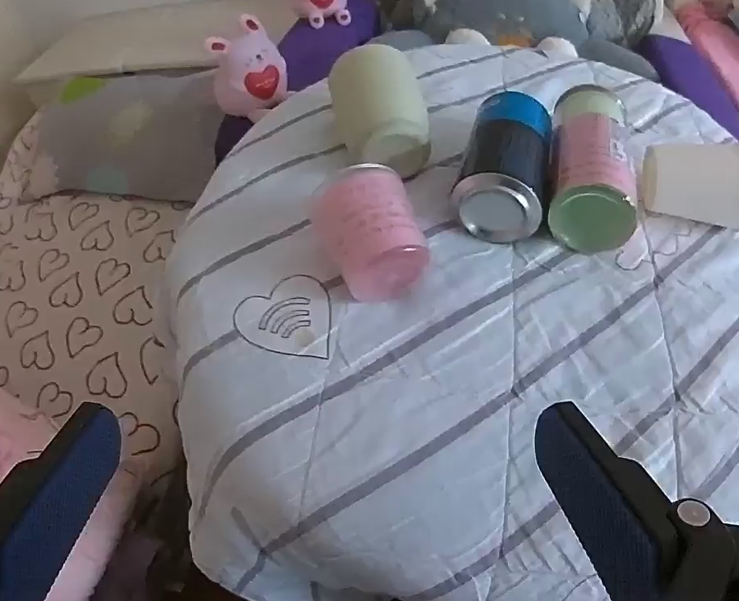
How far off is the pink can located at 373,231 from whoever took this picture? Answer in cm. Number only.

29.4

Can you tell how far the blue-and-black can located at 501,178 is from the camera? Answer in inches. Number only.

12.1

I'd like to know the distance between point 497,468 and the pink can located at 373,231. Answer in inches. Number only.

6.0

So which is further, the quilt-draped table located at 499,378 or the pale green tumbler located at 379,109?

pale green tumbler

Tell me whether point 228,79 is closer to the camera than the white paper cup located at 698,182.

No.

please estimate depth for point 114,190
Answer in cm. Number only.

103.6

